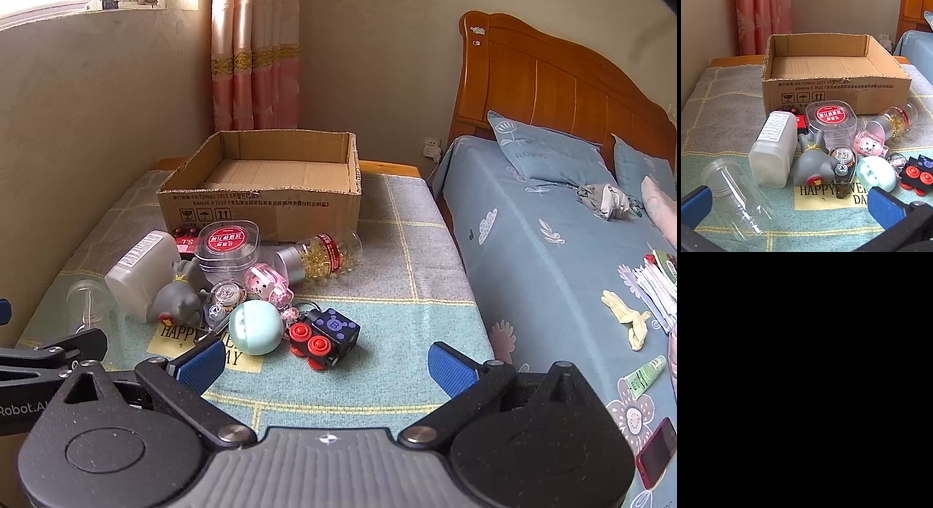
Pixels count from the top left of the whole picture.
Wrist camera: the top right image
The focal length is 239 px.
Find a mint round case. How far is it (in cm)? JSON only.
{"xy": [876, 173], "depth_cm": 28.6}
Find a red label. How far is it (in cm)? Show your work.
Location: (831, 118)
Edge pixels: (815, 114), (847, 114)
Span in the image = 847 − 815 = 32 px
Actual span ≈ 4.8 cm
Depth = focal length × actual span ÷ span in the image = 239 × 4.8 ÷ 32 = 35.9 cm
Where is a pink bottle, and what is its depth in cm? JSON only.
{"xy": [871, 142], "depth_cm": 32.1}
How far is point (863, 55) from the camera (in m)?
0.579
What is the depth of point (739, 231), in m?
0.251
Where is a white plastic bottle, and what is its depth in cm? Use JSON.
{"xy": [775, 149], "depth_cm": 26.7}
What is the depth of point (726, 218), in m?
0.264
